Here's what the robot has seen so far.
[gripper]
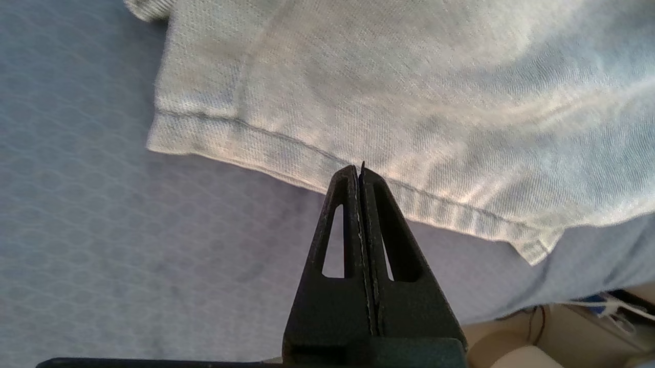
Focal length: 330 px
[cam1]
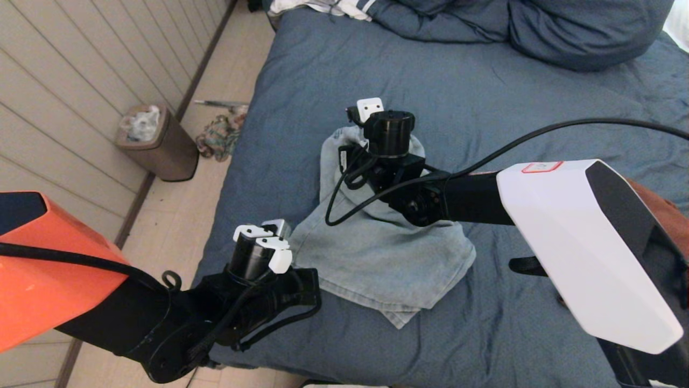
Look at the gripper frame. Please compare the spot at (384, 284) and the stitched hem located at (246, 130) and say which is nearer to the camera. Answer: the spot at (384, 284)
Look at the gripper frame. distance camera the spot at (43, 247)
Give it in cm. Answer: about 12.3 cm
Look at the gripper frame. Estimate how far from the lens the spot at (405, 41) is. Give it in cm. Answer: about 14.7 cm
